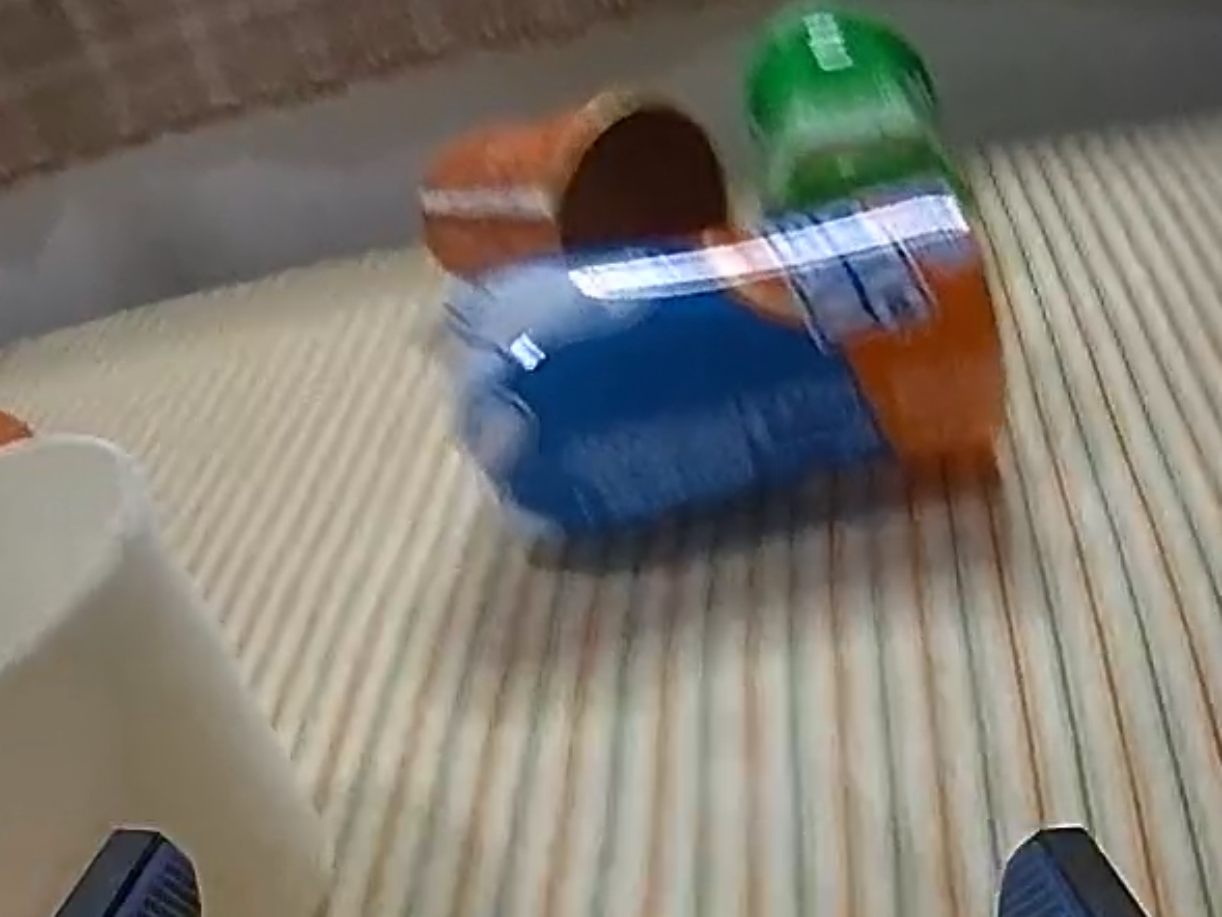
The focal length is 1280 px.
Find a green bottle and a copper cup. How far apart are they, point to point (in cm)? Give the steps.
Green bottle: pixel (837, 86), depth ≈ 36.9 cm
Copper cup: pixel (619, 171), depth ≈ 37.3 cm
Difference in the image plane ≈ 7.2 cm
Depth difference = 37.3 - 36.9 = 0.4 cm
Straight-line distance = √(difference in the image plane² + depth difference²) = √(7.2² + 0.4²) = 7.2 cm
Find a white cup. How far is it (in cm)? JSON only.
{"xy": [7, 667], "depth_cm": 16.7}
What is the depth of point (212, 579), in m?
0.338
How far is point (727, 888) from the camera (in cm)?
22.2
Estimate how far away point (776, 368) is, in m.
0.275
